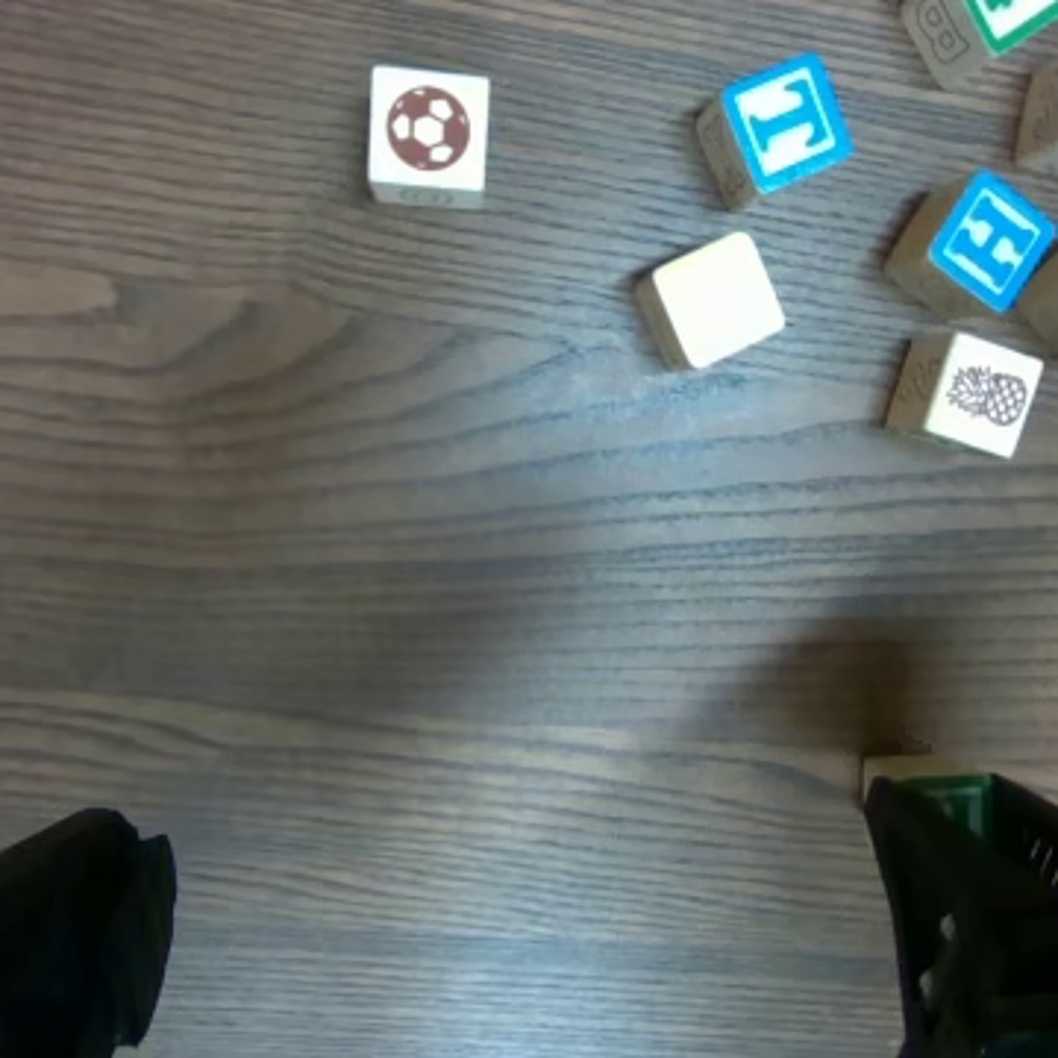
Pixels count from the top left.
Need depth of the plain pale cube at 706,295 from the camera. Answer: Around 0.264 m.
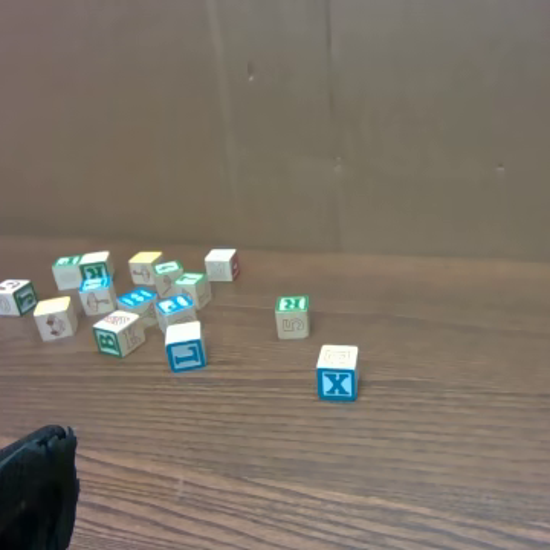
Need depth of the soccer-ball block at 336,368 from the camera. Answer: Around 0.375 m.
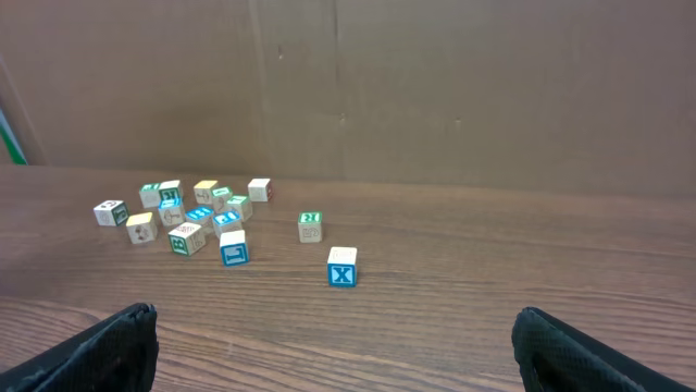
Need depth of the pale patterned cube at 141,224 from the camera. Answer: Around 0.479 m.
